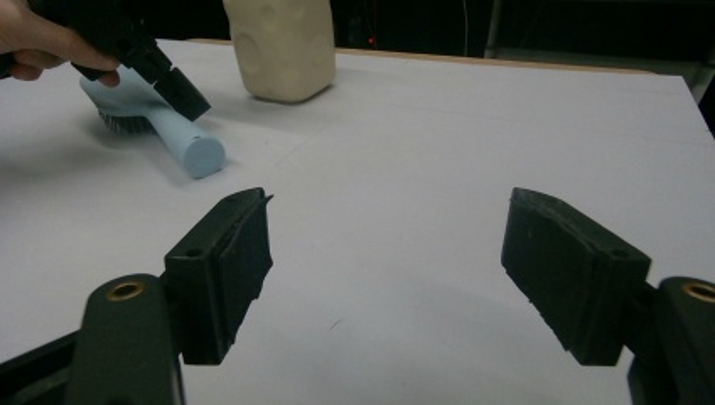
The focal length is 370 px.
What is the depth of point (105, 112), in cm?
32.1
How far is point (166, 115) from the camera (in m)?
0.289
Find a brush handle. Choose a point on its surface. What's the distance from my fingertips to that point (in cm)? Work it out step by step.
Where the fingertips would meet: at (385, 223), depth ≈ 11.2 cm
Brush handle: at (194, 147), depth ≈ 25.0 cm
Forward = object depth − fingertip depth = 25.0 − 11.2 = 13.8 cm
Right of the fingertips ≈ -12.0 cm
Down from the fingertips ≈ -4.4 cm
Total distance = √(forward² + right² + down²) = √(13.8² + (-12.0)² + (-4.4)²) = 18.8 cm
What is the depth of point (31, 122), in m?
0.366
